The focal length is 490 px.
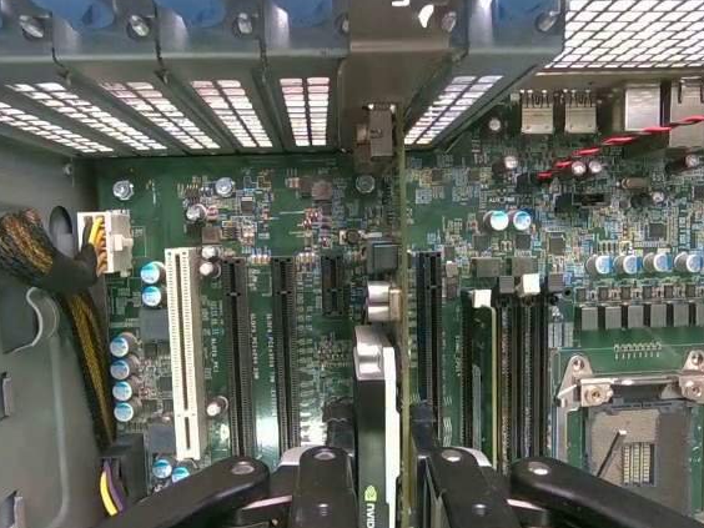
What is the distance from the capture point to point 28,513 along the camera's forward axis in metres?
0.159

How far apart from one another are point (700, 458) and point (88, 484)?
0.270 metres

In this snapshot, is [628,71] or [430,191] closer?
[628,71]

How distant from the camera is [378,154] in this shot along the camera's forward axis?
0.453 ft

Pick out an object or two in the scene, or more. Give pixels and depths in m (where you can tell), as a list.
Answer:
- gpu [377,380]
- motherboard [313,217]: 0.209 m

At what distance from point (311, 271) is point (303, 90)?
99mm

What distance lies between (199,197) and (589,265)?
17.1 centimetres

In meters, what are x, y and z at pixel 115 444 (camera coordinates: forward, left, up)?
(0.198, 0.097, -0.074)

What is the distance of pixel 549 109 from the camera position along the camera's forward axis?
19.7cm

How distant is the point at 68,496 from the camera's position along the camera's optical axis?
0.182m

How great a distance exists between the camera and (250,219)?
0.208 metres

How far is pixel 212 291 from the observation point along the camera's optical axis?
207 millimetres

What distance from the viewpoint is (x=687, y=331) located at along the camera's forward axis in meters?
0.221

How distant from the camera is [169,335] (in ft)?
0.661

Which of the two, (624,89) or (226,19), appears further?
(624,89)

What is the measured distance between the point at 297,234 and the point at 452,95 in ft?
0.322

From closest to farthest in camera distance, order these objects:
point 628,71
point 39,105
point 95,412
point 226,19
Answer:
point 226,19 < point 39,105 < point 628,71 < point 95,412

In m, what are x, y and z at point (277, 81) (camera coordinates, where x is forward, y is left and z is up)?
(0.115, 0.017, 0.043)
